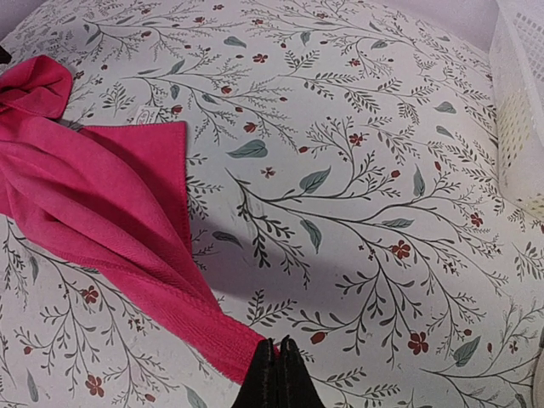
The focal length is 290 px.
1. What's the depth to the surface at (322, 186) in centimetres? Round it. Leave out the unit.
23
2. Please verify whether the lens is less than 60 cm from the surface at (253, 80). Return a boolean.
true
3. how far the surface at (86, 48) from the surface at (170, 84)
Measure in centimetres. Round it. Leave out the unit.
19
4. camera to the surface at (461, 373) distance pls
Measure in centimetres. Round it. Leave out the unit.
17
5. how far away is the surface at (369, 257) from the camera in this shot
Measure in centimetres. Round it. Leave out the unit.
21
6. How far from the camera would you say the surface at (86, 48) is in centimetres? Round it. Leave out the unit.
31
7. What is the direct line distance between the surface at (322, 186) and the surface at (369, 257) in centimetres? Round it. Leave out the unit.
7
